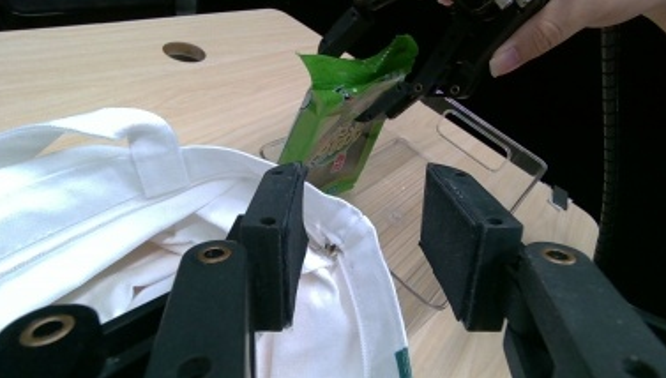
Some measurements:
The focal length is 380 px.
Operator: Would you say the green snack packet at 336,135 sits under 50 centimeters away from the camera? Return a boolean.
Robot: True
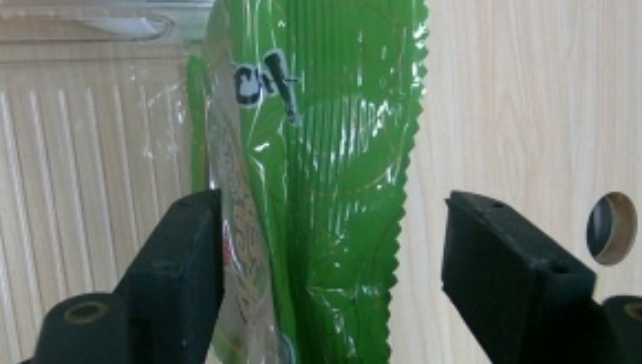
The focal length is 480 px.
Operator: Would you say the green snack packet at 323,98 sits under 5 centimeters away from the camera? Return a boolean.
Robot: False
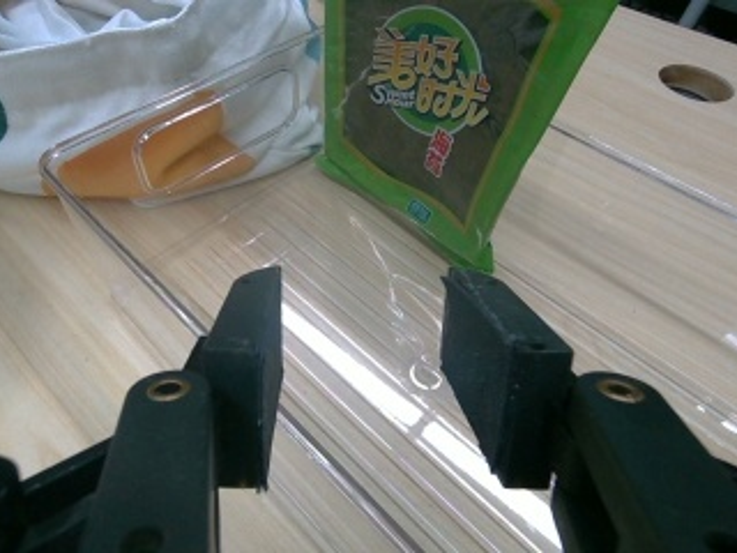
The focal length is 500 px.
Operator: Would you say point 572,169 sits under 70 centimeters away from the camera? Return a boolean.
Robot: True
